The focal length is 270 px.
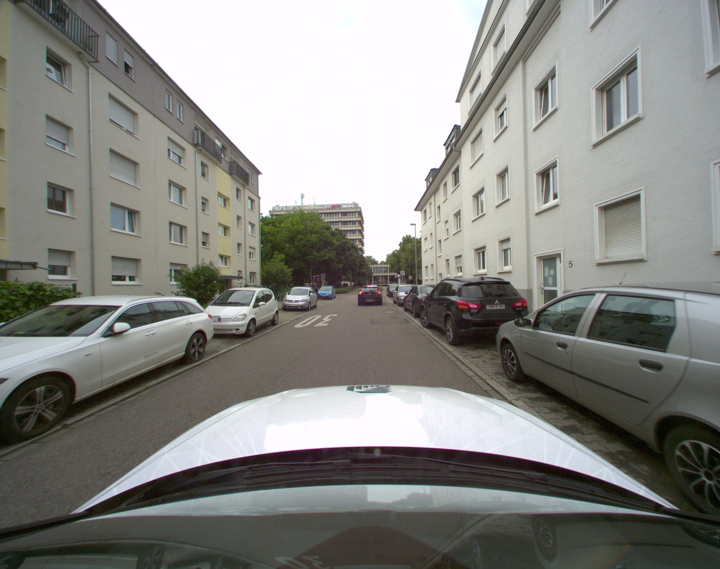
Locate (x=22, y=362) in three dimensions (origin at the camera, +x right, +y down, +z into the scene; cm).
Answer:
(-377, 87, 297)

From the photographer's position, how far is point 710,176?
15.6 feet

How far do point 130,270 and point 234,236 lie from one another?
12.0m

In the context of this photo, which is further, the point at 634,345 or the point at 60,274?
the point at 60,274

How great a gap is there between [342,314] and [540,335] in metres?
11.4

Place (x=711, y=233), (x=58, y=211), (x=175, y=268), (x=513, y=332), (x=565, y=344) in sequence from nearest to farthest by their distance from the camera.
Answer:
(x=565, y=344)
(x=513, y=332)
(x=711, y=233)
(x=58, y=211)
(x=175, y=268)

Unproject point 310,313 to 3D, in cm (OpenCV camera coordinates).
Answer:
(-320, 177, 1598)

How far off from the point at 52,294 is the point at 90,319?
125 inches

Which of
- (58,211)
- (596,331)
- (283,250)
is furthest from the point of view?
(283,250)

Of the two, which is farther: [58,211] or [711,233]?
[58,211]

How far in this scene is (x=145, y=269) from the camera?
1579 centimetres

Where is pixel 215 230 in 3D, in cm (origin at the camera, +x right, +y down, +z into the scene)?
(-1282, -442, 2317)

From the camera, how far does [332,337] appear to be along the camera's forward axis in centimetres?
784

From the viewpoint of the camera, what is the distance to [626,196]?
6.33 m

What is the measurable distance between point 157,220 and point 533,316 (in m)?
20.5

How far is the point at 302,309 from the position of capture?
1823 centimetres

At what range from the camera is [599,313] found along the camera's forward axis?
265cm

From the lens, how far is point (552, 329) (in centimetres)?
329

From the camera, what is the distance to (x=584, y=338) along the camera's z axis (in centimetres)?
267

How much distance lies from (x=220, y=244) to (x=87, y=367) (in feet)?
74.4

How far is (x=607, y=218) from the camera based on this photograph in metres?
6.99

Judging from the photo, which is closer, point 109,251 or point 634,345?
point 634,345

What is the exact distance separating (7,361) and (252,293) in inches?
279
